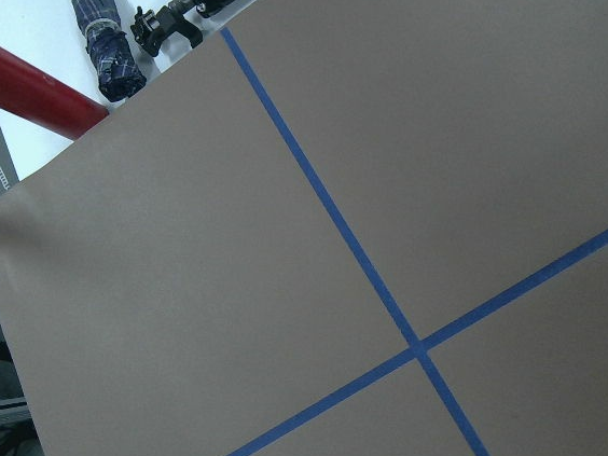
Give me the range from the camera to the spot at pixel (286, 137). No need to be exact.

about 510 mm

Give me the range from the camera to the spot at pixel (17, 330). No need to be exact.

about 576 mm

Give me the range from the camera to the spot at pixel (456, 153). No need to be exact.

about 450 mm

